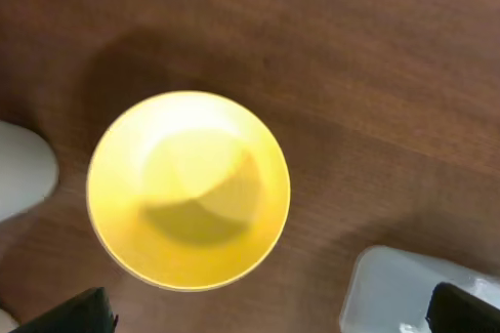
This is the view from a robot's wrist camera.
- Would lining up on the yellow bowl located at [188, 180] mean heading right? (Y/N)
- N
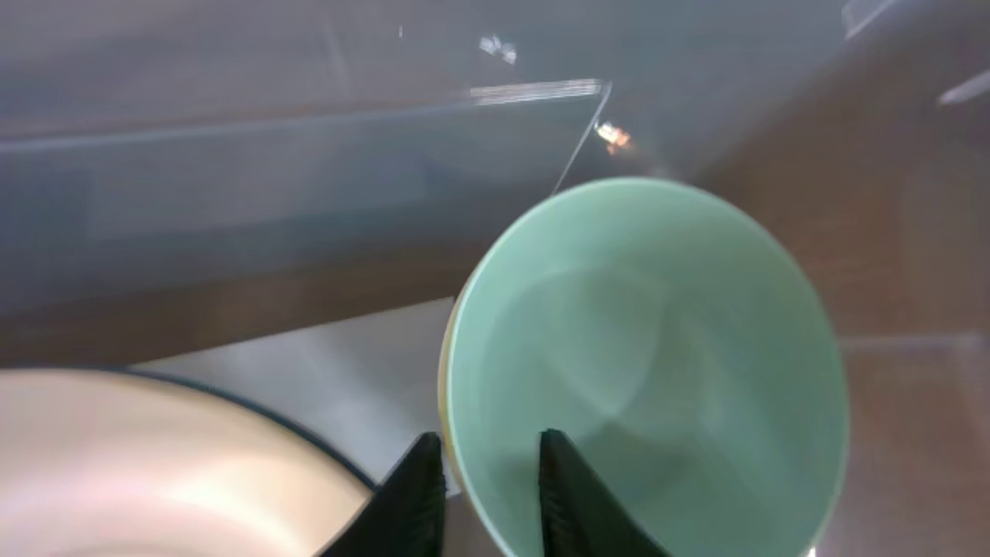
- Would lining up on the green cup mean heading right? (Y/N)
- Y
